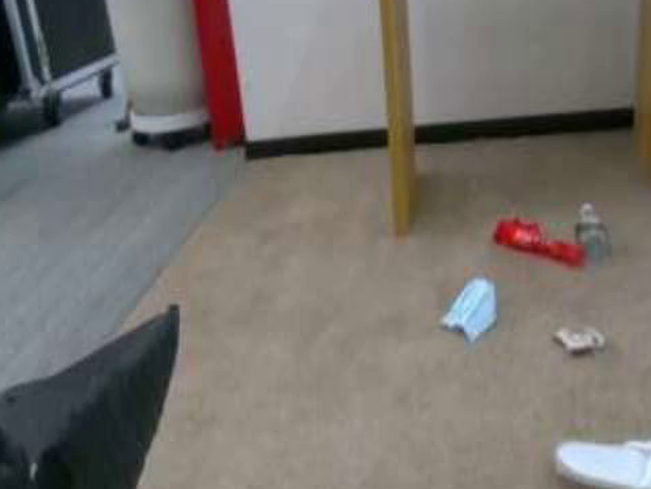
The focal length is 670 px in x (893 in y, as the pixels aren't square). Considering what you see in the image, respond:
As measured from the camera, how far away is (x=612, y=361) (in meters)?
1.036

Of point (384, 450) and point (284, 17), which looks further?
point (284, 17)

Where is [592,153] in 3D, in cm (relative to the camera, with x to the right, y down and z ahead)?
(75.3, -19.2, 182.3)

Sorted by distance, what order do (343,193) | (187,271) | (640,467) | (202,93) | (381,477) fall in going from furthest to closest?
(202,93), (343,193), (187,271), (381,477), (640,467)

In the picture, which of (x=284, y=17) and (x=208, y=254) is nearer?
(x=208, y=254)

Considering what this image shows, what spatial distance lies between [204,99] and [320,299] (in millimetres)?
1277

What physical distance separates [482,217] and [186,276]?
69.9 centimetres

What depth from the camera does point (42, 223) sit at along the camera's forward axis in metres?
2.044

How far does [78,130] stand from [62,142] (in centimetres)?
15.4

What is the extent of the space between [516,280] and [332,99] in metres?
0.997

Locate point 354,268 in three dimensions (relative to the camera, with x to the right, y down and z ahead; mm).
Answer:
(67, 42, 1465)

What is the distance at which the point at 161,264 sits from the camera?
1.648m

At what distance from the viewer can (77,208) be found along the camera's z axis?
2097 millimetres

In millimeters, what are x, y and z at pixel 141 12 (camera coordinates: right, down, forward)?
(-600, -568, 2359)

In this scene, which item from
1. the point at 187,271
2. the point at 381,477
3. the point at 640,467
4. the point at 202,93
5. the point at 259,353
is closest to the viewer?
the point at 640,467

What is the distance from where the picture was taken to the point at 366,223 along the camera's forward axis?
65.16 inches

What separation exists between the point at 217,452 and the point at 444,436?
0.348 metres

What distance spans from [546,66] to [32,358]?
4.950 feet

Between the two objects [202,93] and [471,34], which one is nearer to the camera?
[471,34]

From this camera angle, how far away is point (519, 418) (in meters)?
0.956

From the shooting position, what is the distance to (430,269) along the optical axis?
140.6cm

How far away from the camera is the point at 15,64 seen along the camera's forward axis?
2.796m

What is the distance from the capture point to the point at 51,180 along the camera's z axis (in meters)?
2.378
